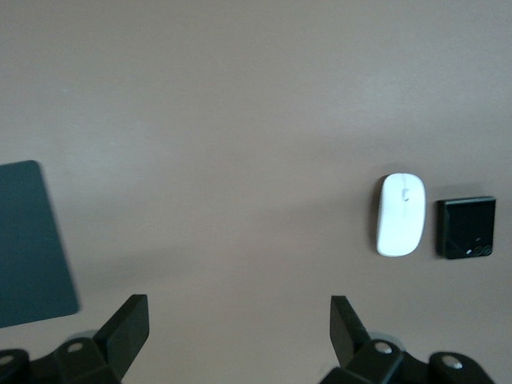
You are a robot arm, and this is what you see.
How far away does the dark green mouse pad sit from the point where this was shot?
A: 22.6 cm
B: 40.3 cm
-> B
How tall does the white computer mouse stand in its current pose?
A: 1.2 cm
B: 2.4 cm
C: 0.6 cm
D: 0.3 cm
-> B
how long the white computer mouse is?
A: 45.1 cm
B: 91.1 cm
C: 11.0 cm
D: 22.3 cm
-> C
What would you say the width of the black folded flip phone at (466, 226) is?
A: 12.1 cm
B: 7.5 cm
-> B
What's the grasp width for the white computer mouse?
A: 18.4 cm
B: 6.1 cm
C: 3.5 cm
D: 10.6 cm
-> B
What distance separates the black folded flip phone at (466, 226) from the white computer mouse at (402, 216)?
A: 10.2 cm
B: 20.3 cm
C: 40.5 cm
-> A
